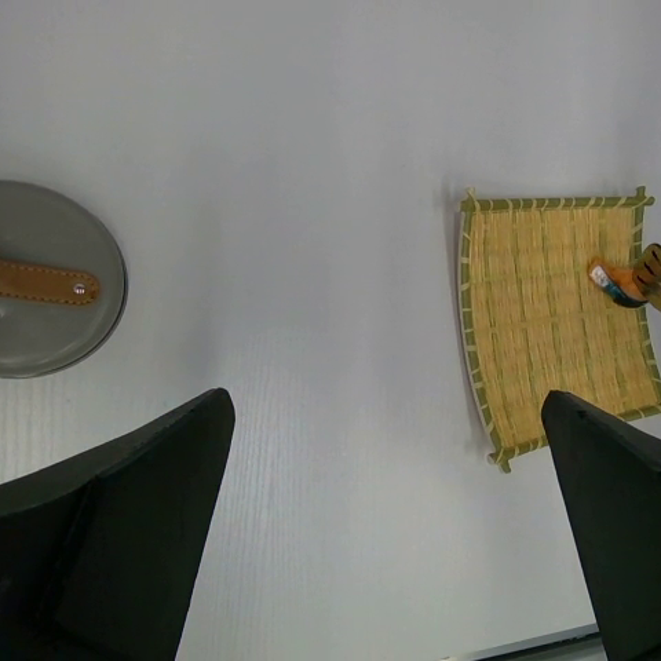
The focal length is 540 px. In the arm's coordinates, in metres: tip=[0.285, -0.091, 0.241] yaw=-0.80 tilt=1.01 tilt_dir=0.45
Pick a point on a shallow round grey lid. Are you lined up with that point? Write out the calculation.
Shallow round grey lid: pixel (15, 221)
Spot straight below the gripper: (237, 385)
Offset right in the picture ≈ -0.124 m
Offset up in the picture ≈ 0.090 m
Picture right, in the arm's axes = (cos(yaw), sin(yaw)) = (cos(-0.80), sin(-0.80)) = (0.697, -0.717)
Picture up, in the arm's axes = (-sin(yaw), cos(yaw)) = (0.717, 0.697)
Move = offset right * picture right + offset up * picture up = -0.124 * (0.697, -0.717) + 0.090 * (0.717, 0.697) = (-0.022, 0.152) m
Target = tip + move = (0.285, -0.091) + (-0.022, 0.152) = (0.263, 0.061) m
Distance to move = sqrt((-0.022)^2 + 0.152^2) = 0.154 m
Lined up (within 0.02 m)? 0.154 >= 0.02, so no
